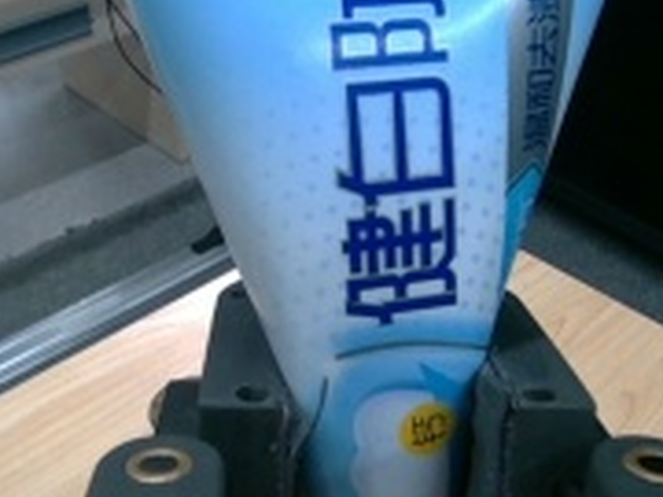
So which is further, the toothpaste tube at (366,185) or the point at (16,292)? -> point at (16,292)
Measure the straight-line distance from the toothpaste tube at (366,185) to the point at (16,292). Use cm. No need to be exact. -> 149
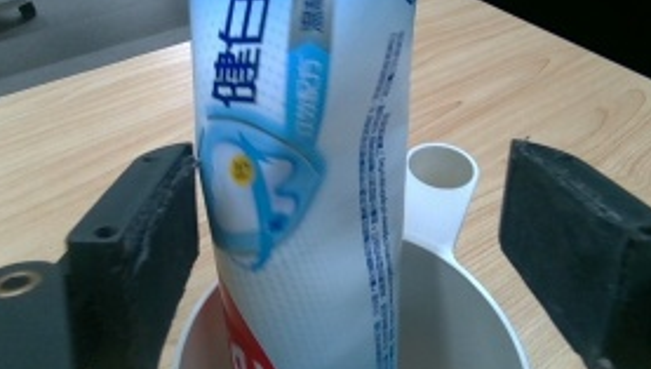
So which is further, the point at (358,193) or the white cup at (492,360)? -> white cup at (492,360)
Measure the straight-line distance from the white cup at (492,360) to the point at (325,259). Use cm. No need to be exact. -> 5
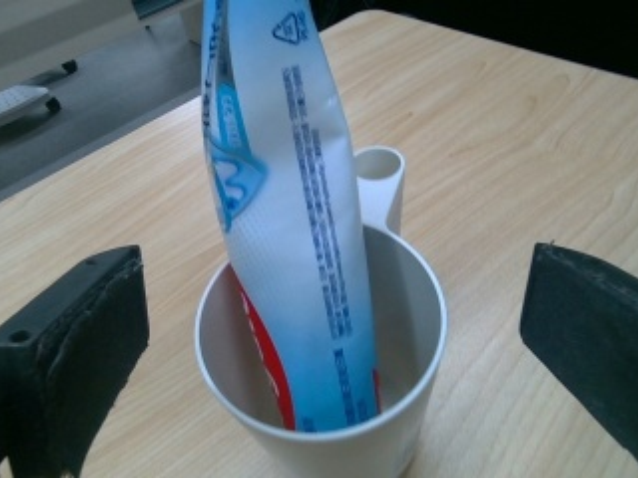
So which is further, the white plastic cup at (351,449) or the side handle at (379,184)? -> side handle
Measure the straight-line distance from the point at (2,313) to the side handle at (379,184). Use cm. No need to be exact. -> 26
